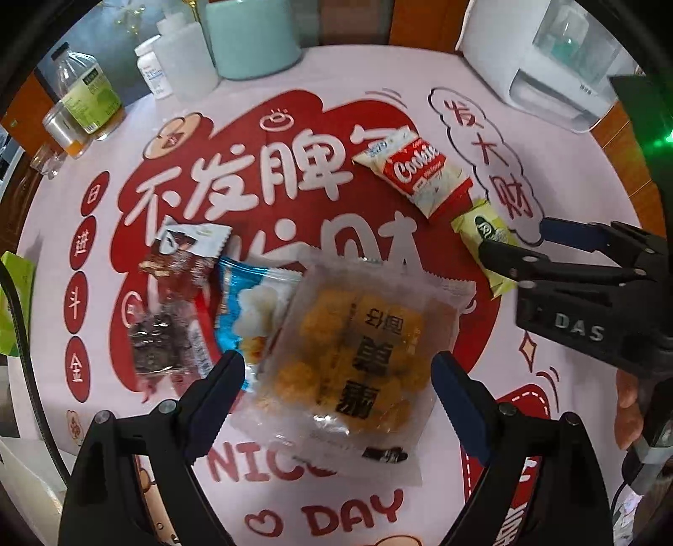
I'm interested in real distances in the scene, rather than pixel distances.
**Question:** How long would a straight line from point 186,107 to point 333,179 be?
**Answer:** 22.9 centimeters

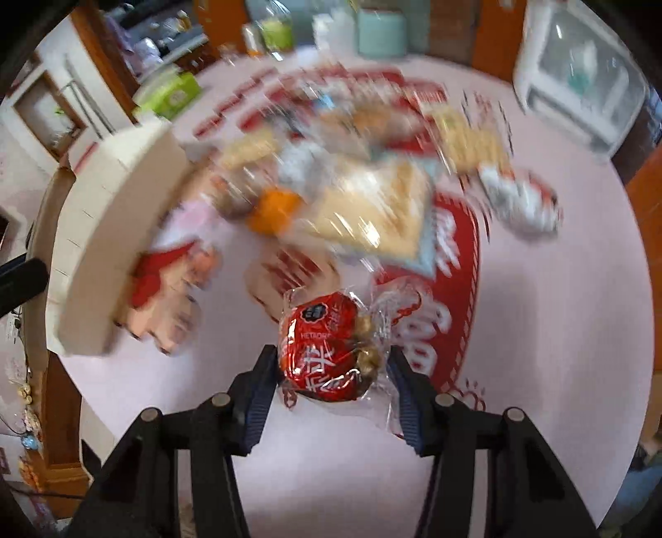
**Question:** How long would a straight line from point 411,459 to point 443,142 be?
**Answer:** 30.8 centimeters

